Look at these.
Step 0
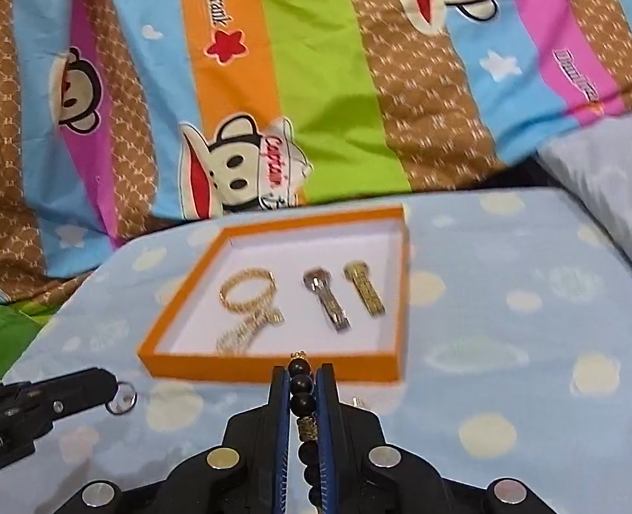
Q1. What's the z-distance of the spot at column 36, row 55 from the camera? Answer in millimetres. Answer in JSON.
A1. {"value_mm": 536}

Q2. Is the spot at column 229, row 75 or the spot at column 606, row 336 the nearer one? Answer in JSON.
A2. {"value": "spot at column 606, row 336"}

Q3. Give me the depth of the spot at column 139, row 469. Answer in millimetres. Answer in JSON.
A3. {"value_mm": 238}

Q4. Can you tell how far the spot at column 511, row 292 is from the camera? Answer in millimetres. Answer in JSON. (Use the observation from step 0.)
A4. {"value_mm": 300}

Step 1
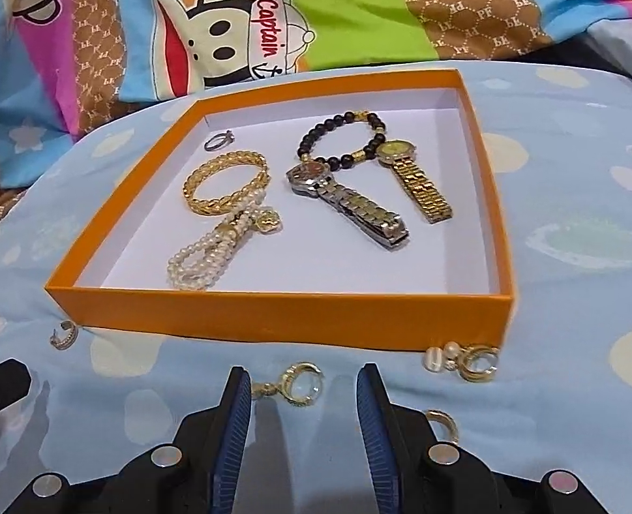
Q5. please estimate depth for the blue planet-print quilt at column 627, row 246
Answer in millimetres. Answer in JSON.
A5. {"value_mm": 149}

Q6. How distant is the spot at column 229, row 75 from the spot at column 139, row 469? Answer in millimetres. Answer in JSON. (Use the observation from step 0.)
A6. {"value_mm": 568}

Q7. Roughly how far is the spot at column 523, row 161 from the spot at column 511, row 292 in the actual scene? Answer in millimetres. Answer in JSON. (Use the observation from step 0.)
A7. {"value_mm": 266}

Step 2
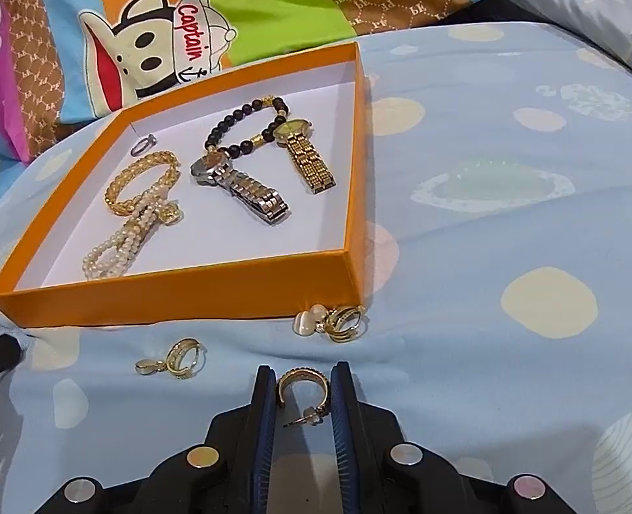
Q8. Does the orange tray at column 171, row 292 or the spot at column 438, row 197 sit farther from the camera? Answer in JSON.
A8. {"value": "spot at column 438, row 197"}

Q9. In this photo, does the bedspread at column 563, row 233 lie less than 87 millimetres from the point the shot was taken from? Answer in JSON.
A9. {"value": false}

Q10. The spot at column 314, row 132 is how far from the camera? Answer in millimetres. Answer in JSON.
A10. {"value_mm": 238}

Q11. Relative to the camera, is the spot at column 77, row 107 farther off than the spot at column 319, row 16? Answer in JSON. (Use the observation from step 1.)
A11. {"value": true}

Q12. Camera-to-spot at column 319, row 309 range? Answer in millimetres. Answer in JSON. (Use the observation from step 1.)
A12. {"value_mm": 135}

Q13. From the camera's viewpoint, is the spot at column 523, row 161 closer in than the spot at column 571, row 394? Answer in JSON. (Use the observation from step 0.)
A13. {"value": false}

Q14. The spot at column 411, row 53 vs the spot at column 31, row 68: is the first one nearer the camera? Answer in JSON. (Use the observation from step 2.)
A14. {"value": true}

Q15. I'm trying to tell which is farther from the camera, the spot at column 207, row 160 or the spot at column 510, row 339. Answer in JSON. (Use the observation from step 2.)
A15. {"value": "spot at column 207, row 160"}

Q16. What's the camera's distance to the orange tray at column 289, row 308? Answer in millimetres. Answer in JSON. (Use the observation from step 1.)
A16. {"value_mm": 138}

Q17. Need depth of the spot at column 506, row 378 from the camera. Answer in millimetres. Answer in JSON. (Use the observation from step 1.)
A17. {"value_mm": 125}

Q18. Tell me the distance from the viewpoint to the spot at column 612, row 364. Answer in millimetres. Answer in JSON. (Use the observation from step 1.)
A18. {"value_mm": 115}

